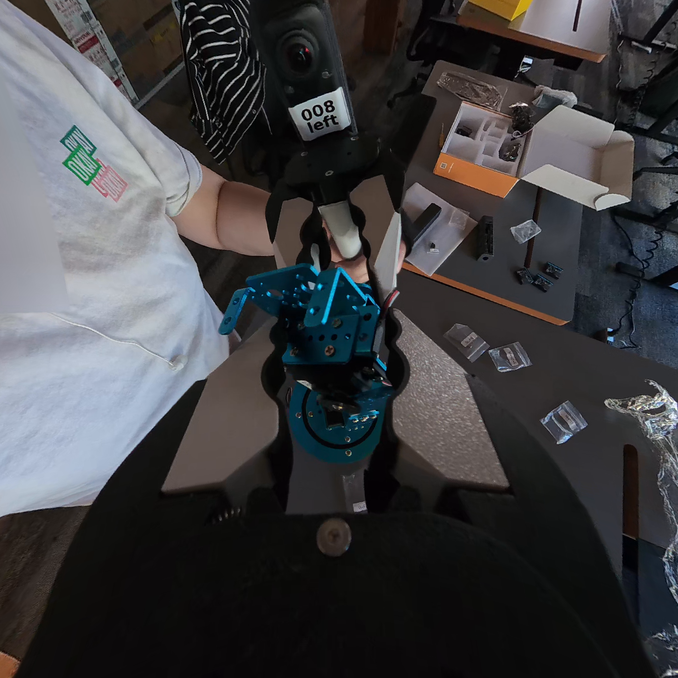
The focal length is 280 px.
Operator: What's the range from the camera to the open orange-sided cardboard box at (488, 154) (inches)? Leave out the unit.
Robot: 43.2
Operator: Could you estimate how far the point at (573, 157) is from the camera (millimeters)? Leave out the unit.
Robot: 1078
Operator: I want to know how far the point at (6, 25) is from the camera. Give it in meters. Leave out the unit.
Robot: 0.204
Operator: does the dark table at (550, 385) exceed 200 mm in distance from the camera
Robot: yes
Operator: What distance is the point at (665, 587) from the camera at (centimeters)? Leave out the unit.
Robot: 34.8
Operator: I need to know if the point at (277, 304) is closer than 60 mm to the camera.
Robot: no
